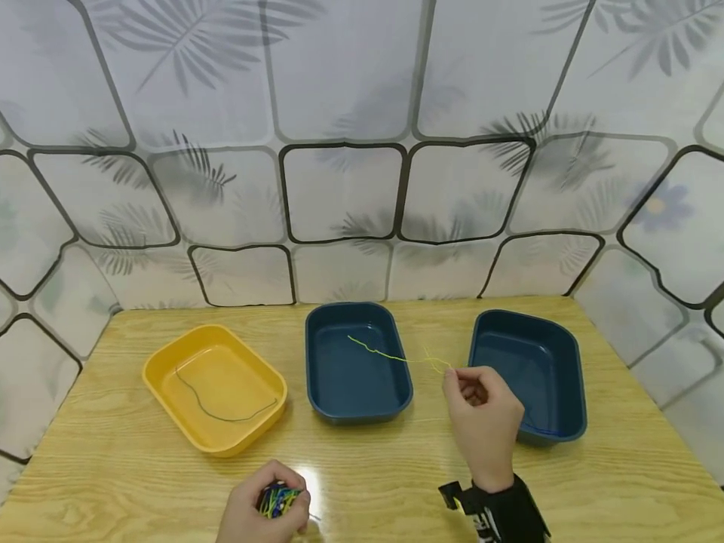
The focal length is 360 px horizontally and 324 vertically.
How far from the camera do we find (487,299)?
32.22 inches

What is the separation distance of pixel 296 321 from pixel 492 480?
1.544 feet

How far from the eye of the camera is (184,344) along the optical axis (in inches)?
24.18

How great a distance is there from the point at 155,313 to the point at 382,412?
1.709 feet

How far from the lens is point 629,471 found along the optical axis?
564 mm

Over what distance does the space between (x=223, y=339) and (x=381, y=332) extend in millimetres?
297

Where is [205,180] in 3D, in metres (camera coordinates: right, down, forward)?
(-0.246, -0.159, 0.544)

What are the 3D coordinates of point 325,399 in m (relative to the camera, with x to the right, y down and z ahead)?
(-0.062, 0.243, 0.613)

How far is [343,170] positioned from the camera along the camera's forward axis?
1.877 ft

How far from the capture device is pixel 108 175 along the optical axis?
51.1 centimetres

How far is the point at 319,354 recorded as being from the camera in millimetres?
669

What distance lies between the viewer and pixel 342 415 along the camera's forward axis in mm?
598

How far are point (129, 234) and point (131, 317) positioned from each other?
24.5cm

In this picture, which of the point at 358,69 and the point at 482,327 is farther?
the point at 482,327

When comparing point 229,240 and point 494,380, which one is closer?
point 494,380

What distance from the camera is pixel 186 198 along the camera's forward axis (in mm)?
561

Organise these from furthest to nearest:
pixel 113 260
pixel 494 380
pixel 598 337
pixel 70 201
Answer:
1. pixel 598 337
2. pixel 113 260
3. pixel 70 201
4. pixel 494 380

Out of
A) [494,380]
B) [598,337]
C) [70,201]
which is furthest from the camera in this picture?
[598,337]

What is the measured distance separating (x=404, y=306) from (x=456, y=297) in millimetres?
117

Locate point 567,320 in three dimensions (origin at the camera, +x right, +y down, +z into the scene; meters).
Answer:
(0.416, 0.110, 0.795)

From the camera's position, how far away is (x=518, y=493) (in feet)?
1.29

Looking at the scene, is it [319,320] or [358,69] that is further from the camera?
[319,320]

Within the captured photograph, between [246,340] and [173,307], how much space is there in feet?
0.67
